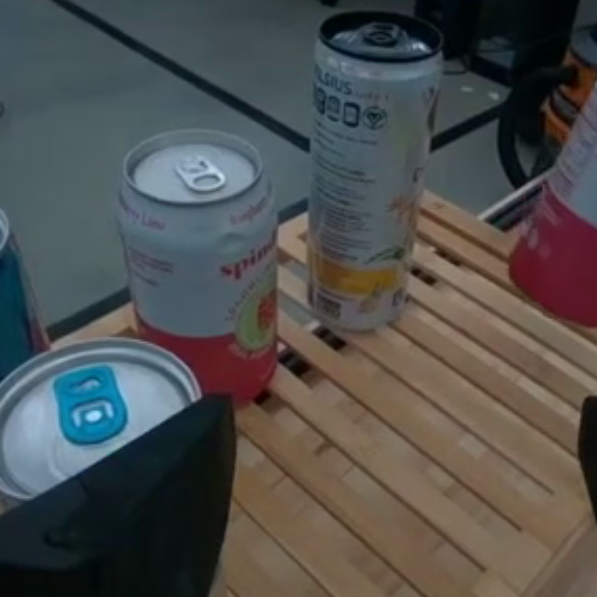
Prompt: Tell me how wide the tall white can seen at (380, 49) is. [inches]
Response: 2.0 inches

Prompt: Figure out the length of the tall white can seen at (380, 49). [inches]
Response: 6.1 inches

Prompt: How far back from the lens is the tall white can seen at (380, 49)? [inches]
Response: 11.2 inches

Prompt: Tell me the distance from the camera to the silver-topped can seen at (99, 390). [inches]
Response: 6.6 inches

